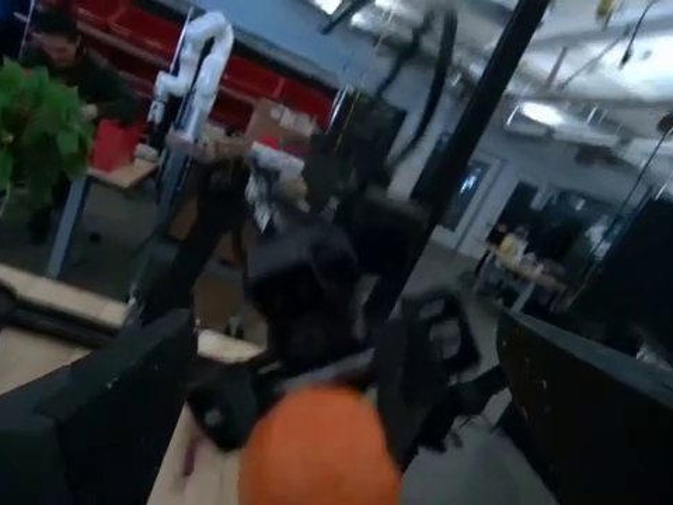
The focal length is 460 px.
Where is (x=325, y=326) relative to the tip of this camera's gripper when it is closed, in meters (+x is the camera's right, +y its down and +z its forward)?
(-0.012, 0.029, 0.191)

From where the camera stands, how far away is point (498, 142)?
5334mm

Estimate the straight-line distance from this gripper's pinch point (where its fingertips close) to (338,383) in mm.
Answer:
193

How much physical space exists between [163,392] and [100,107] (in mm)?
2612

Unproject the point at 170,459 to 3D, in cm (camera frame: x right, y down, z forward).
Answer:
(-24.2, 30.1, 64.3)

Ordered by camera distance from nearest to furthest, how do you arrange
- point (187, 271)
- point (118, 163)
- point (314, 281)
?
point (314, 281) → point (187, 271) → point (118, 163)

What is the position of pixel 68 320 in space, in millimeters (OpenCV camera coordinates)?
(-499, 126, 813)

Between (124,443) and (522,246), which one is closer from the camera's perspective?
(124,443)

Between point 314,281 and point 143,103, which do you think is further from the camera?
point 143,103

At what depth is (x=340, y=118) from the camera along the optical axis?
467.0 centimetres

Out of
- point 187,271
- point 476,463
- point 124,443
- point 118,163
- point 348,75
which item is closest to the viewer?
point 124,443

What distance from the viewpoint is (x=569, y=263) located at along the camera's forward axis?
531.8cm

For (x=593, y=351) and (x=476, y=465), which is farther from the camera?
(x=476, y=465)

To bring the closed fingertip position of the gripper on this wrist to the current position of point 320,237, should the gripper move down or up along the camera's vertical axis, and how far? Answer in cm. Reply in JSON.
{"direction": "up", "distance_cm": 3.0}

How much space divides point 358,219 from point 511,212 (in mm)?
5509

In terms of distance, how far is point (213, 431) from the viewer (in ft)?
0.975

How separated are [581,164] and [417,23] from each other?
238.7 centimetres

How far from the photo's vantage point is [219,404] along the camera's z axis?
0.288 m

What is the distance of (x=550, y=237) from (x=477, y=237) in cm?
80.2

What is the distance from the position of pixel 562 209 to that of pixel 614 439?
19.078 ft

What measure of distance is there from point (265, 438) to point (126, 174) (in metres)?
2.252

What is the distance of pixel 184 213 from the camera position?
2.566m

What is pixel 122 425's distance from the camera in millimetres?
71

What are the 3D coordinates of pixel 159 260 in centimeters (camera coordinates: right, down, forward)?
(-102.2, 4.5, 256.1)

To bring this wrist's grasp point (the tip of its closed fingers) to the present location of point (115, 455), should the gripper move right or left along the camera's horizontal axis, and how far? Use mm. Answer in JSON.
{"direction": "left", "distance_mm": 40}

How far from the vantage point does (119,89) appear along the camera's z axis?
95.83 inches

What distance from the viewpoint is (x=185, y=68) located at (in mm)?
2345
